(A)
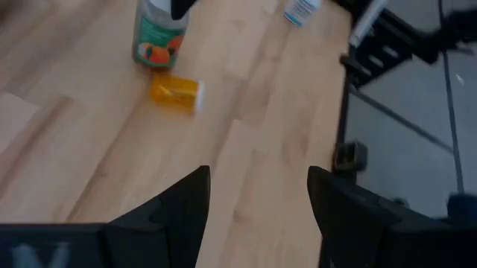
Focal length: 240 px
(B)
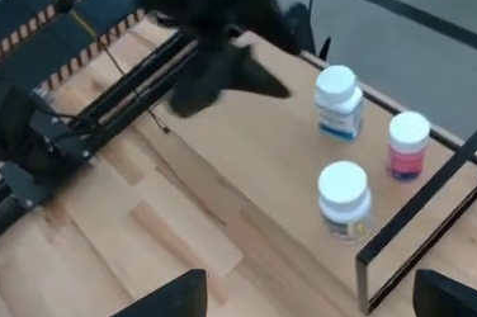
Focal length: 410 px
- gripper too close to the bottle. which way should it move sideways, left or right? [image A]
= right
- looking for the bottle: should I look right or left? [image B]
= right
